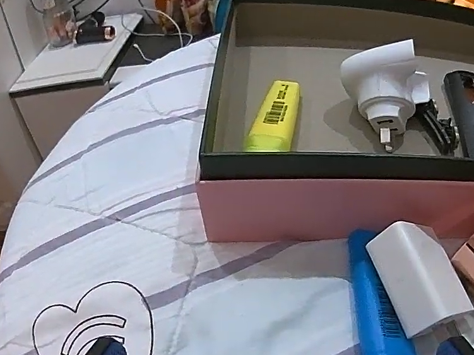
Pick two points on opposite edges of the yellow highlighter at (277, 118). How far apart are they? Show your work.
True size ≈ 2.5 cm
Opposite edges: (258, 114), (296, 122)
Size in the image = √((296 − 258)² + (122 − 114)²) = 39 px
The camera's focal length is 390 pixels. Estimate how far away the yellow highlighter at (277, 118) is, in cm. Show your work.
Depth = focal length × true size / size in the image = 390 × 2.5 / 39 = 25.0 cm
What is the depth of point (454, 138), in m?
0.24
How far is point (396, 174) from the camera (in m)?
0.17
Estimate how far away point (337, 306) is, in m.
0.18
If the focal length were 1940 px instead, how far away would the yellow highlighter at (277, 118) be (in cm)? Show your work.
Depth = focal length × true size / size in the image = 1940 × 2.5 / 39 = 124.4 cm
